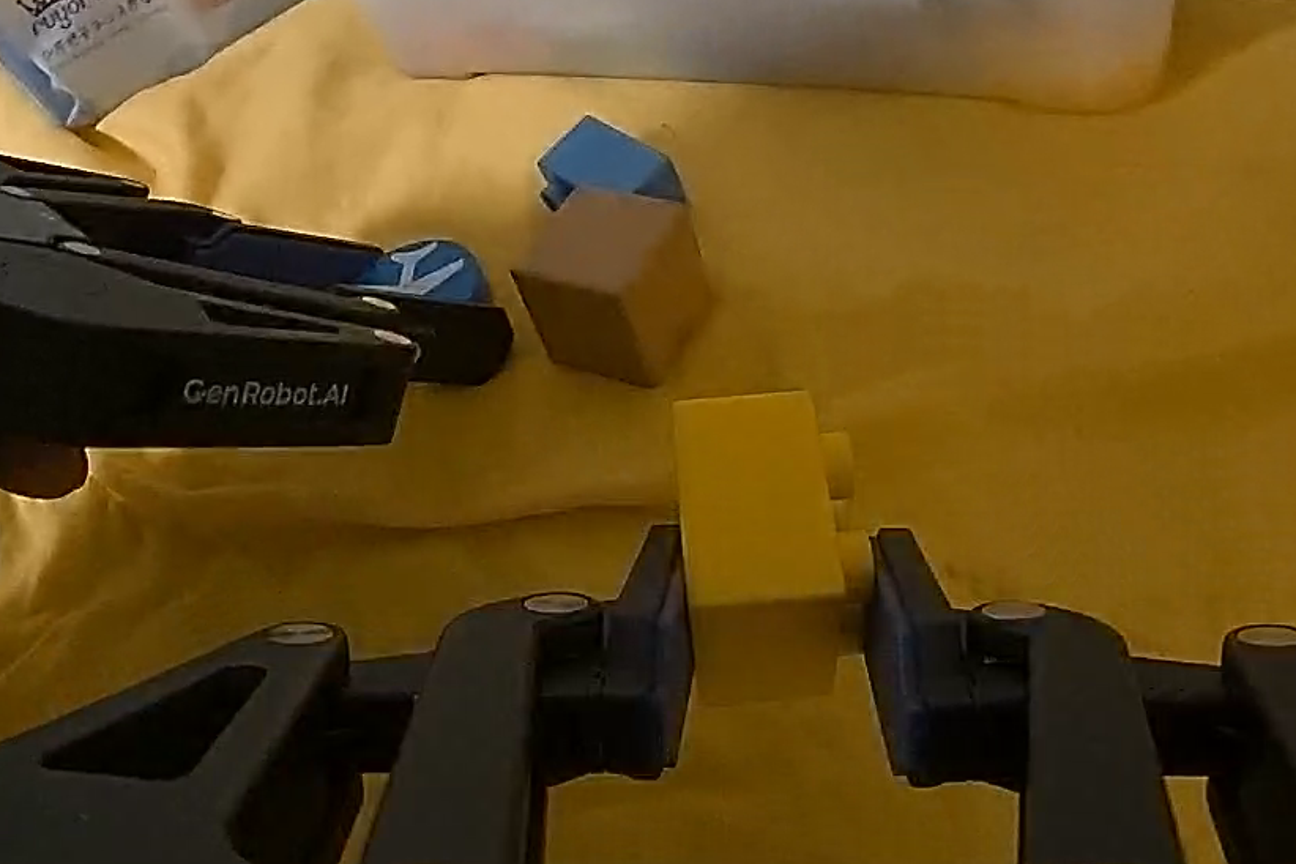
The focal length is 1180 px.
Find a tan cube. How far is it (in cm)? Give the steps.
Location: (614, 271)
Opposite edges: (524, 258), (710, 307)
Span in pixels = sqrt((710 - 524)^2 + (307 - 258)^2) = 192 px
Real span ≈ 4.2 cm
Depth = focal length * real span / span in pixels = 1180 * 4.2 / 192 = 25.8 cm
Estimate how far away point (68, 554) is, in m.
0.233
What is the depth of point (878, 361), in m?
0.244
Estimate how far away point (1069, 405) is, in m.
0.224
